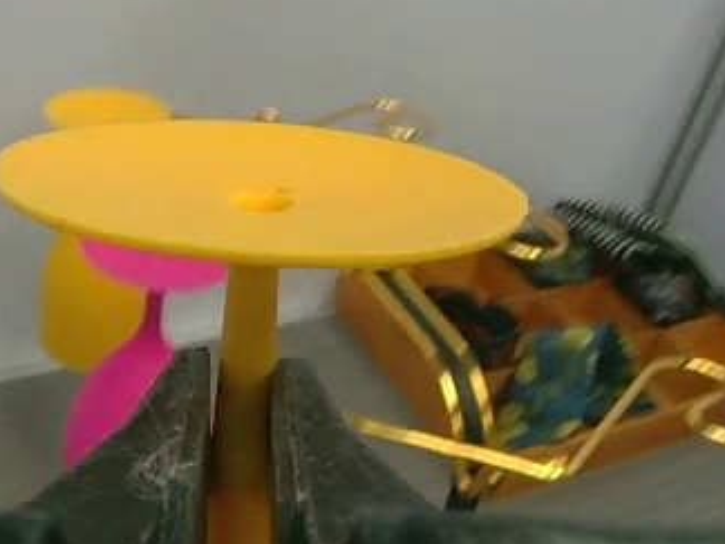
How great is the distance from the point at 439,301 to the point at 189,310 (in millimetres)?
226

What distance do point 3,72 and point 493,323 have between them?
0.449m

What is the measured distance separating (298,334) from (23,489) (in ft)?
0.989

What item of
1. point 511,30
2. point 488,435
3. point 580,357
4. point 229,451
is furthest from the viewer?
point 511,30

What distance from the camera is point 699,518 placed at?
74.3 cm

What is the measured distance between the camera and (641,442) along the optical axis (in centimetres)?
77.7

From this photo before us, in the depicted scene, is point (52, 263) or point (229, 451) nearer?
point (229, 451)

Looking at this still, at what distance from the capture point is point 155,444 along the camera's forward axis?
0.099m

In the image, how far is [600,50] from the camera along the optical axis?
90.0cm

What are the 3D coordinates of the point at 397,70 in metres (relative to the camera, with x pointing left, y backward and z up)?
(-0.029, -0.777, 0.176)

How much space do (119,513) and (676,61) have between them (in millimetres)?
990

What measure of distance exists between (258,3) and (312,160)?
0.565 m

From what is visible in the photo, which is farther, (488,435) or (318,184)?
(488,435)

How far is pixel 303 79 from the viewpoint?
728 mm

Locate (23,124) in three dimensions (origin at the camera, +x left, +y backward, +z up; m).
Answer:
(0.248, -0.616, 0.108)

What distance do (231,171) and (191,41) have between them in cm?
55.9

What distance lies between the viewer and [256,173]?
0.419 feet

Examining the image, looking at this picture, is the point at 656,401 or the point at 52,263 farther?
the point at 656,401

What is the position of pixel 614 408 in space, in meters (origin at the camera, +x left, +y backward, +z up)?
(-0.204, -0.751, -0.112)

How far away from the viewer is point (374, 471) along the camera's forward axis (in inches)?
3.74

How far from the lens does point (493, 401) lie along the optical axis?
0.772m

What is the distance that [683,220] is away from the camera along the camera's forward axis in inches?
42.47

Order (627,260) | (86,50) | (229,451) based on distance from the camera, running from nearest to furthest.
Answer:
(229,451) < (86,50) < (627,260)
